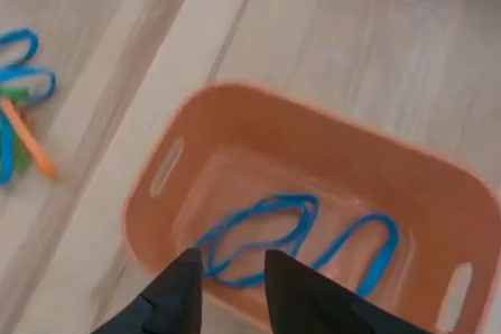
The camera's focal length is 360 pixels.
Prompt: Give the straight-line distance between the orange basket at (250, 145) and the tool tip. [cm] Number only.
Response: 12.5

